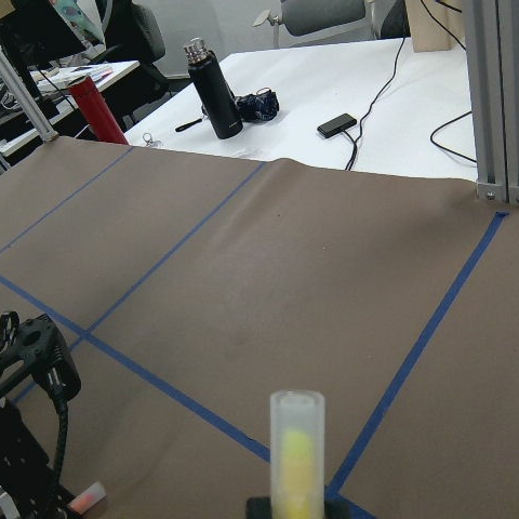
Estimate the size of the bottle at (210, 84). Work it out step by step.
Real size ≈ 23.2 cm
Endpoints: (191, 40), (233, 136)
Size in the image = √((233 - 191)² + (136 - 40)²) = 105 px
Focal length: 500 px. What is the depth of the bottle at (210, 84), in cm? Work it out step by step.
Distance from the camera = focal length · real size / size in the image = 500 · 23.2 / 105 = 110.5 cm
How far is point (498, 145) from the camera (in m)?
0.52
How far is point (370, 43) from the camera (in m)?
1.33
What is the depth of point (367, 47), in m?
1.33
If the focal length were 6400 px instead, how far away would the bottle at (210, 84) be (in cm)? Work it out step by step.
Distance from the camera = focal length · real size / size in the image = 6400 · 23.2 / 105 = 1414.1 cm
